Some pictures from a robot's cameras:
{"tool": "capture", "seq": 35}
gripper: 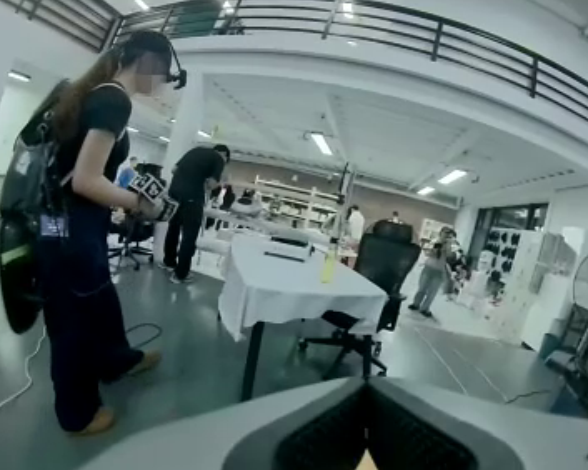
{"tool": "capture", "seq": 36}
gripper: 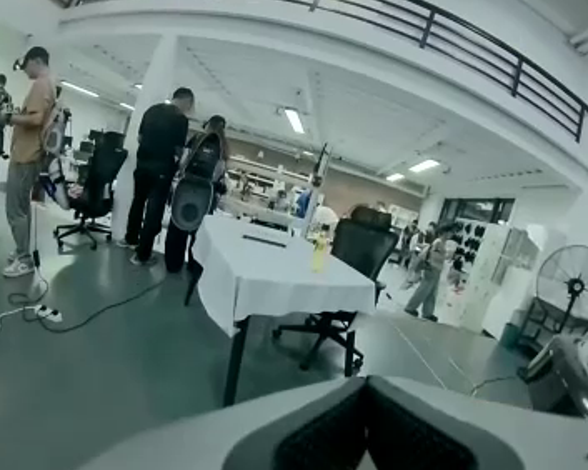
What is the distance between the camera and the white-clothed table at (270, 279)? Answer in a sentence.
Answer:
From the lens, the white-clothed table at (270, 279) is about 0.84 metres away.
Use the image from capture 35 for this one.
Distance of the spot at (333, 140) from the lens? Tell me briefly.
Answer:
The depth of the spot at (333, 140) is 4.58 metres.
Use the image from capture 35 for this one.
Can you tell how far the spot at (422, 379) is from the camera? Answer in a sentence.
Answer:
The picture puts the spot at (422, 379) at a depth of 1.51 metres.
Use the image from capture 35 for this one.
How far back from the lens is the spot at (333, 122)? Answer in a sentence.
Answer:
The spot at (333, 122) lies at roughly 3.73 metres from the camera.
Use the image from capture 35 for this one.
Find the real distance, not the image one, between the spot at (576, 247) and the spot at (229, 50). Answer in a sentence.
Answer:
The Euclidean distance from the spot at (576, 247) to the spot at (229, 50) measures 4.90 metres.
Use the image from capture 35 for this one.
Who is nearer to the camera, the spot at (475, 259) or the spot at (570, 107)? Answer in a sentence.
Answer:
The nearer to the camera, of the spot at (475, 259) and the spot at (570, 107), is the spot at (570, 107).
